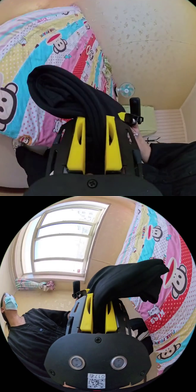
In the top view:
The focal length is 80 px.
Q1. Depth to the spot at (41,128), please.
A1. 0.37 m.

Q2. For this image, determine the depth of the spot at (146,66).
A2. It's roughly 1.67 m from the lens.

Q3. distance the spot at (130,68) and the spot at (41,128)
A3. My estimate is 1.96 m.

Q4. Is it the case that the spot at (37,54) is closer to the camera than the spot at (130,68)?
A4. Yes.

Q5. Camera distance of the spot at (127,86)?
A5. Approximately 1.96 m.

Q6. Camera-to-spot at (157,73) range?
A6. I'd say 1.71 m.

